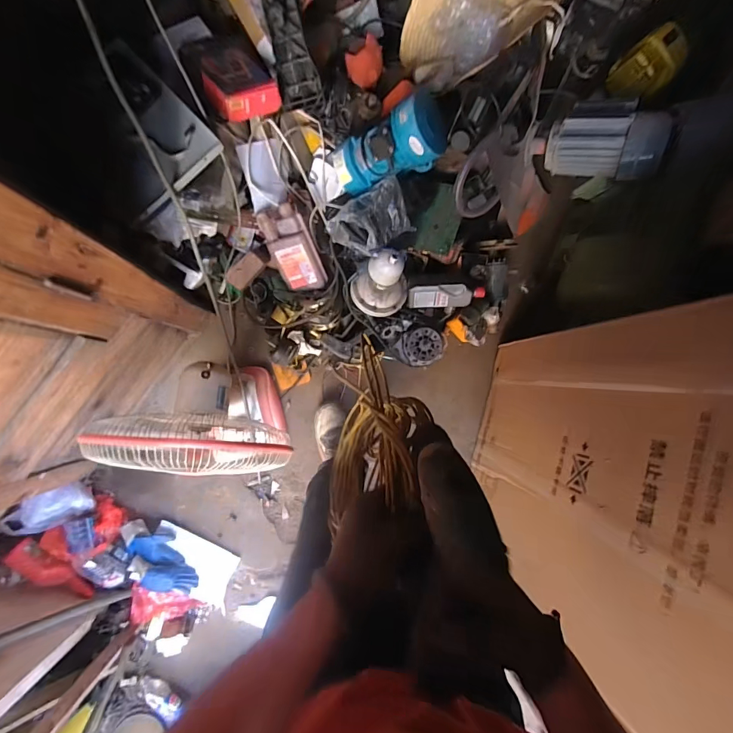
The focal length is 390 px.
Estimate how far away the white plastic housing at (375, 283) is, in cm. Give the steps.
Edges: (383, 249), (382, 317)
Real span ≈ 19.5 cm
Apparent span = √((383 - 382)² + (317 - 249)²) = 68 px
Depth = focal length × real span / apparent span = 390 × 19.5 / 68 = 111.8 cm
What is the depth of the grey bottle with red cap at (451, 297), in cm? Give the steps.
Edges: (408, 296), (484, 296)
Real span ≈ 23.0 cm
Apparent span = 484 - 408 = 76 px
Depth = focal length × real span / apparent span = 390 × 23.0 / 76 = 118.0 cm
